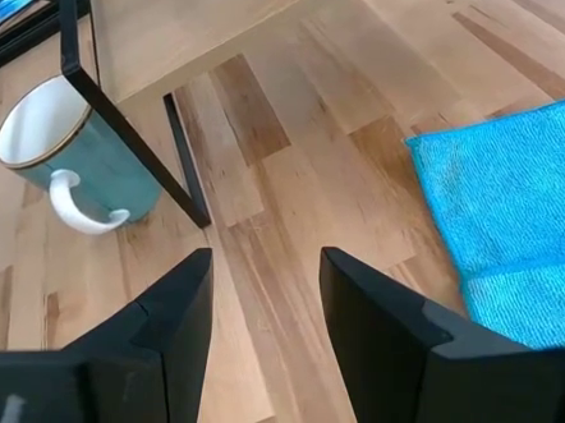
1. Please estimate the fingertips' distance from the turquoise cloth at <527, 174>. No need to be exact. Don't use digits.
Twenty-four centimetres.
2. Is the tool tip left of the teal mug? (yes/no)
No.
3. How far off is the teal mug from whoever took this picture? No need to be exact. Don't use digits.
Thirty centimetres.
